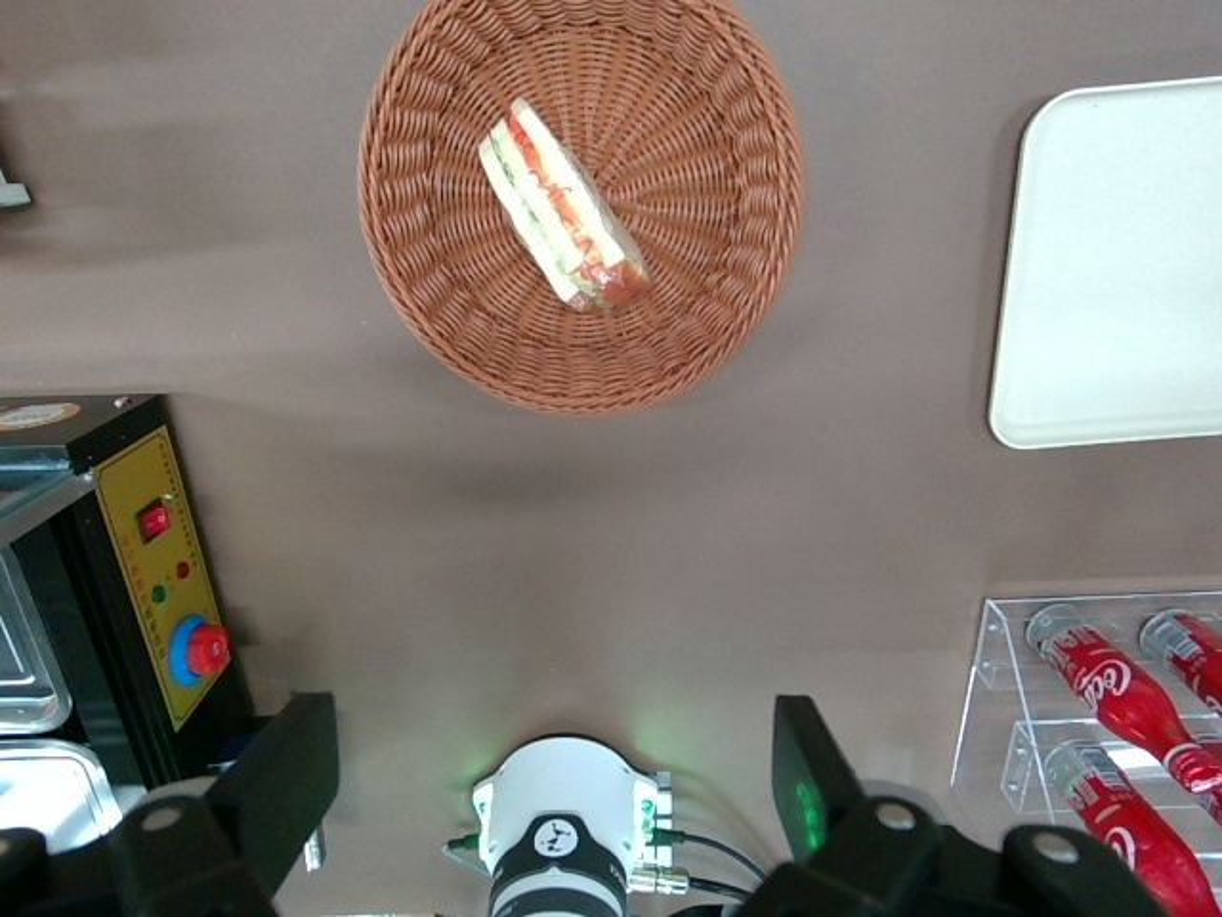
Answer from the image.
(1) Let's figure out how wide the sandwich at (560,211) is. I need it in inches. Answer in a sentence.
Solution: The physical width of the sandwich at (560,211) comes out to 2.1 in.
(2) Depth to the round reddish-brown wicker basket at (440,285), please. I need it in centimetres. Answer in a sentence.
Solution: The round reddish-brown wicker basket at (440,285) is at a depth of 53.7 cm.
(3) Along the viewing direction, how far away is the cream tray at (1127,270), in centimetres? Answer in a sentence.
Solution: The distance from the camera to the cream tray at (1127,270) is 55.7 cm.
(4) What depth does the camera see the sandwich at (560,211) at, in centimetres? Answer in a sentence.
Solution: The distance from the camera to the sandwich at (560,211) is 44.8 cm.
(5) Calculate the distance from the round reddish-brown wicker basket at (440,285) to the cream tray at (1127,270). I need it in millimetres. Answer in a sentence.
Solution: The cream tray at (1127,270) lies at a distance from the round reddish-brown wicker basket at (440,285) of about 516 mm.
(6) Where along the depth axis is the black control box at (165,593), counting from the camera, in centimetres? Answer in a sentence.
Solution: The distance from the camera to the black control box at (165,593) is 58.3 cm.
